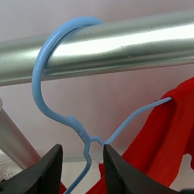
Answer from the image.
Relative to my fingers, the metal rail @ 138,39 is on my right.
